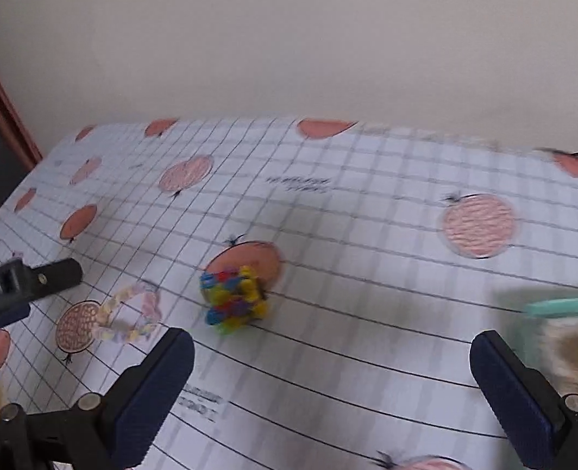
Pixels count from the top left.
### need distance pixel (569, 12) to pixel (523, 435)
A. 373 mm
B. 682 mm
A

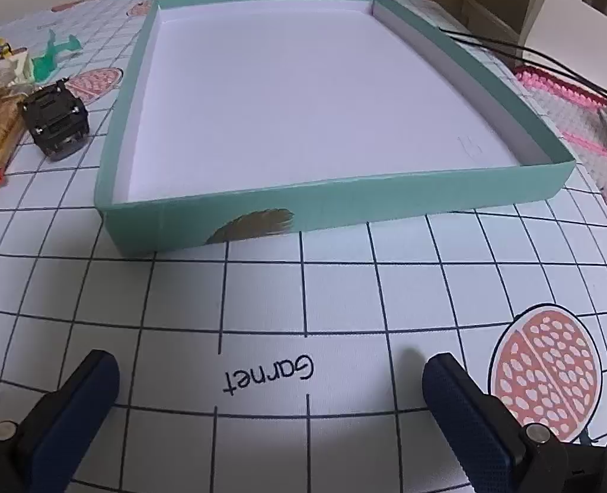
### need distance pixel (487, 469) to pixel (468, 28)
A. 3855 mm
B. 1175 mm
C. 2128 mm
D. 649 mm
D

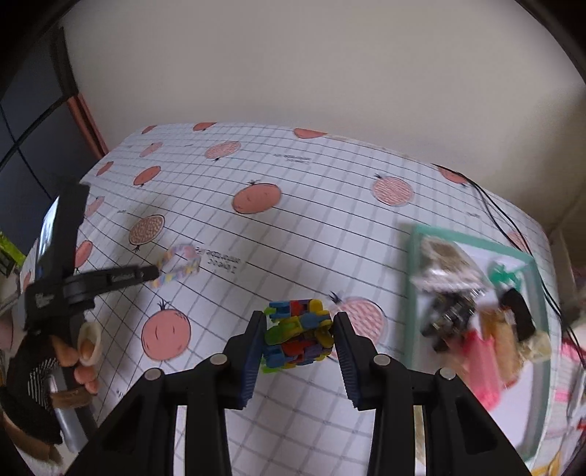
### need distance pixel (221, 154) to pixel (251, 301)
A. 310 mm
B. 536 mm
A

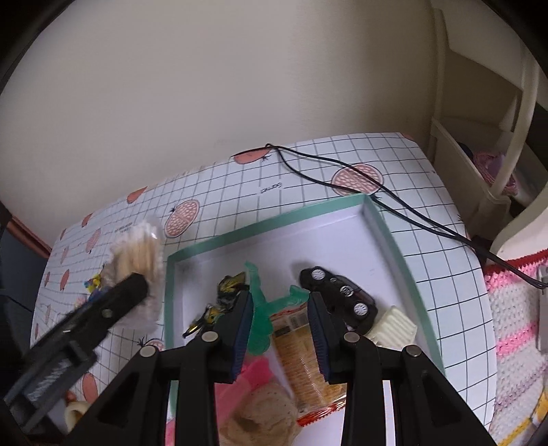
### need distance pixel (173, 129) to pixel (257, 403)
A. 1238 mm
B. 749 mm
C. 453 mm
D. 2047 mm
C

